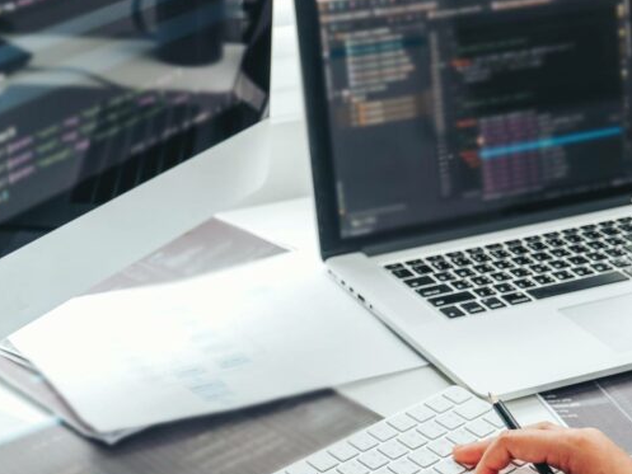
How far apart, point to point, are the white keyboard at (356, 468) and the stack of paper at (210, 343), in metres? About 0.194 metres.
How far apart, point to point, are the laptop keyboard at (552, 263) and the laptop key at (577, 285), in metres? About 0.040 metres.
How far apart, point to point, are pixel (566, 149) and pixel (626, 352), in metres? About 0.254 metres.
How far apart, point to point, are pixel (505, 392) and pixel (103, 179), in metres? About 0.324 metres.
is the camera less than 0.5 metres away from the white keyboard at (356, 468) No.
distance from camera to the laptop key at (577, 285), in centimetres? About 138.7 centimetres.
